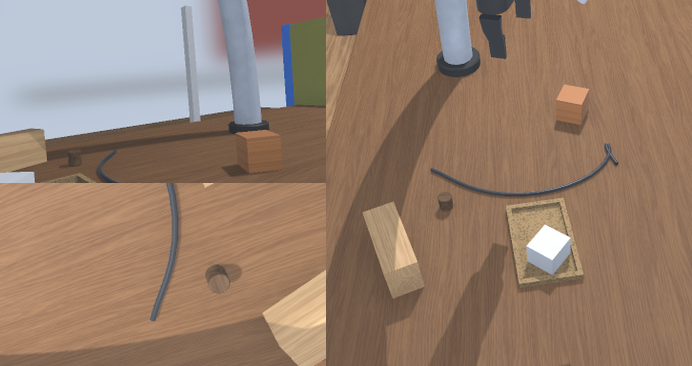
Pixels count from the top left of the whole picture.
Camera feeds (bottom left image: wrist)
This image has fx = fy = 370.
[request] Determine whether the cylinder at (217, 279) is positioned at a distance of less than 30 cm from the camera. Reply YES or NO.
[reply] NO
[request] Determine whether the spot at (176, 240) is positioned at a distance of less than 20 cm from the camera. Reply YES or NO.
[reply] NO
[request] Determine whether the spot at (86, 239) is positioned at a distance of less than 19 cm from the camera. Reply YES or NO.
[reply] NO
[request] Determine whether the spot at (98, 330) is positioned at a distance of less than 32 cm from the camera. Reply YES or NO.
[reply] NO
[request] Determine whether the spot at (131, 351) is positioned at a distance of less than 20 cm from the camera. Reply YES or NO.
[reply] NO
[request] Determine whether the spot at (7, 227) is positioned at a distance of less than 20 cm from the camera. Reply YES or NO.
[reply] NO
